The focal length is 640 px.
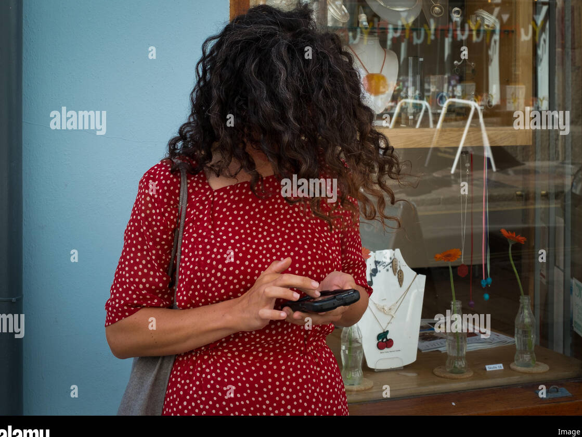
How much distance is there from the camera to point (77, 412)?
209 cm

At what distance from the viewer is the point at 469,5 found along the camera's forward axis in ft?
8.71

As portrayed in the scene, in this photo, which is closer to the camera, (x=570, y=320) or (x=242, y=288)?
(x=242, y=288)

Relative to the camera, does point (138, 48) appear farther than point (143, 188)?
Yes

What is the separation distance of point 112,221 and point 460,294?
1.42 meters

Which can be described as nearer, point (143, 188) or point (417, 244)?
point (143, 188)

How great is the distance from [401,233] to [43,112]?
1.39m

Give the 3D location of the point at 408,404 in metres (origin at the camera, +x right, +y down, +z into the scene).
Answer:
(0.43, 0.68, 2.36)

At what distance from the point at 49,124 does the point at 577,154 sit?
204 cm

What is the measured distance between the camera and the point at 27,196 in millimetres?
2008

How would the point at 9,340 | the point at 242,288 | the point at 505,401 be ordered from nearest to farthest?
1. the point at 242,288
2. the point at 9,340
3. the point at 505,401

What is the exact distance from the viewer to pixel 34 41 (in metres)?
1.98

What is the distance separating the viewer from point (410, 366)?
2.51 meters

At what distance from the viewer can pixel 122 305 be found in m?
1.25

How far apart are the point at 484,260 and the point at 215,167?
5.63 ft

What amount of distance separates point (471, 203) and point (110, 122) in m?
1.51

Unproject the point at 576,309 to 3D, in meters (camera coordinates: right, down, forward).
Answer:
(1.20, 0.38, 2.68)

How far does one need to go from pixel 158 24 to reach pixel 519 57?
155 cm

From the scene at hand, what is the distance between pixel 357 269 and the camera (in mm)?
1481

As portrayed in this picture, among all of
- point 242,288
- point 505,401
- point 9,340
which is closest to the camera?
point 242,288

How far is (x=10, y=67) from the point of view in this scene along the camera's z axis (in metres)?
1.89

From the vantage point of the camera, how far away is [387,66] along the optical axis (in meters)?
2.58

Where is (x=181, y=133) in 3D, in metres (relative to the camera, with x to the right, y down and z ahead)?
(-0.23, -0.18, 1.37)
